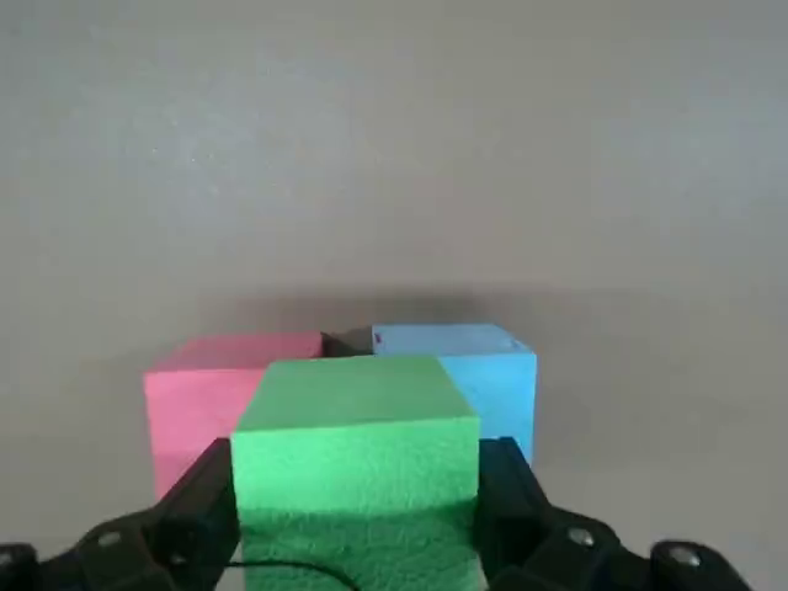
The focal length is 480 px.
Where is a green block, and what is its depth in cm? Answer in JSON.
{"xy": [357, 448], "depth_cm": 10.9}
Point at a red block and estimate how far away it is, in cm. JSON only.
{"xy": [201, 388], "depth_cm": 17.2}
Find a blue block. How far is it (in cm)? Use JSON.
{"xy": [490, 366], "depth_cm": 18.1}
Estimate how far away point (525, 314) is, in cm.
24.0
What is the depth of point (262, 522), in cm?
11.0
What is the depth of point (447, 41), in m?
0.216
